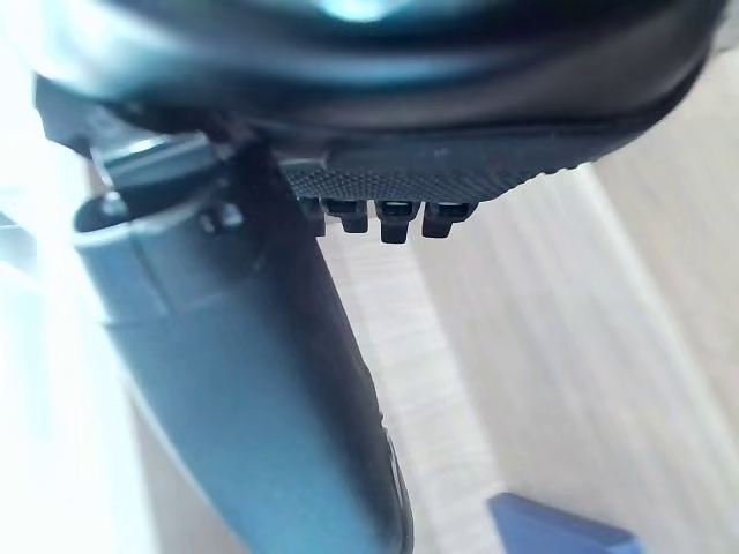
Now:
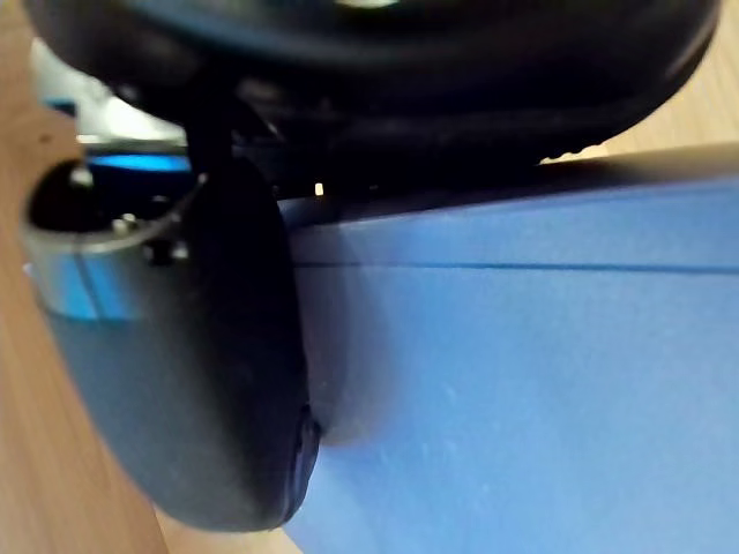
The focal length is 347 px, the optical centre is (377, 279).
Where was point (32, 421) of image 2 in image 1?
hidden
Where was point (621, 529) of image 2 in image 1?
out of view
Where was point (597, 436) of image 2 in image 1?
out of view
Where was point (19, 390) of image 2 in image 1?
hidden
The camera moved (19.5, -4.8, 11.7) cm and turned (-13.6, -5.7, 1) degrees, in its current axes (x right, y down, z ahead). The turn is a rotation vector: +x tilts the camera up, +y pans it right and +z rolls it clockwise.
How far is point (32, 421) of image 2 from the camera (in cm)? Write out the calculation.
Match in image 1: hidden, so can't triangulate
Estimated depth ≈ 32.4 cm
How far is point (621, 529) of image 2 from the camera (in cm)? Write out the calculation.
Match in image 1: out of view, so can't triangulate
Estimated depth ≈ 4.7 cm
